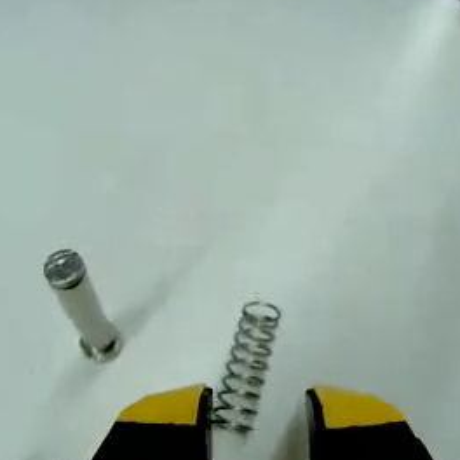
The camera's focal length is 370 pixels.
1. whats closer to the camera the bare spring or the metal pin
metal pin
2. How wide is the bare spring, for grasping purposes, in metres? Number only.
0.016
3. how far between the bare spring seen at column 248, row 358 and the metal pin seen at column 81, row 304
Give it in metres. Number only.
0.069
